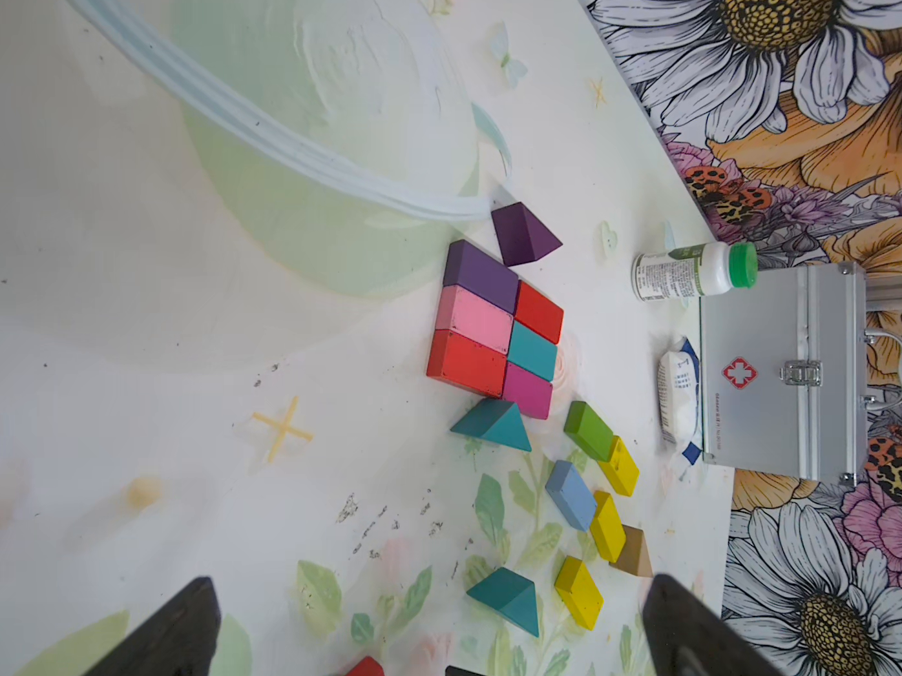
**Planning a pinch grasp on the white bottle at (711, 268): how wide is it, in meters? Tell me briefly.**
Around 0.048 m, I'd say.

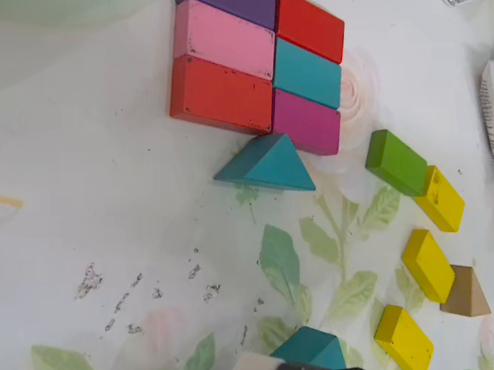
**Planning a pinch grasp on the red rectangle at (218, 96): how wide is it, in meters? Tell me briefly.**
Around 0.032 m, I'd say.

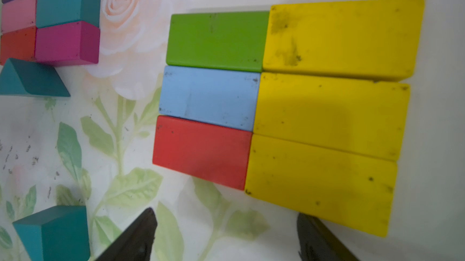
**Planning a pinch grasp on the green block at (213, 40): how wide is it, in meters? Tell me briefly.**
Around 0.030 m, I'd say.

